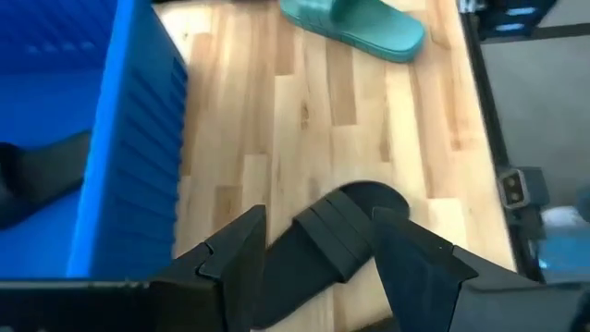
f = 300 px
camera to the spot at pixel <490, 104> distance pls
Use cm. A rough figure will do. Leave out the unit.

44

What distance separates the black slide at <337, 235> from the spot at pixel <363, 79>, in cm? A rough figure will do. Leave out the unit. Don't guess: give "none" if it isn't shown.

27

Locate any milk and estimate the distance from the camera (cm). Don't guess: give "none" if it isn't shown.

none

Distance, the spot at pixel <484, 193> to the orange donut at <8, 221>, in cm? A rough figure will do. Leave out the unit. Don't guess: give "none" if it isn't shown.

none

